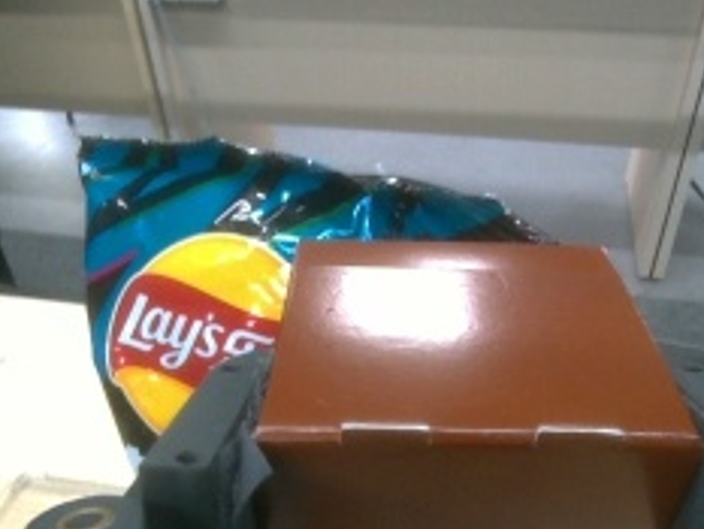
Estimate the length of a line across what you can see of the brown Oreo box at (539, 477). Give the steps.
True span ≈ 5.1 cm
Opposite edges: (273, 477), (690, 477)
Apparent span = 690 − 273 = 417 px
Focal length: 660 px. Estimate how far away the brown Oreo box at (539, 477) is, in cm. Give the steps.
Distance = focal length × true span / apparent span = 660 × 5.1 / 417 = 8.1 cm
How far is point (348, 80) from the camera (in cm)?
138.7
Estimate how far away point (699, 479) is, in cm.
8.1
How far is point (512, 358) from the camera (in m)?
0.087
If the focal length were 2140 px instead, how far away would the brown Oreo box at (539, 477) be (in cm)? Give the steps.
Distance = focal length × true span / apparent span = 2140 × 5.1 / 417 = 26.2 cm
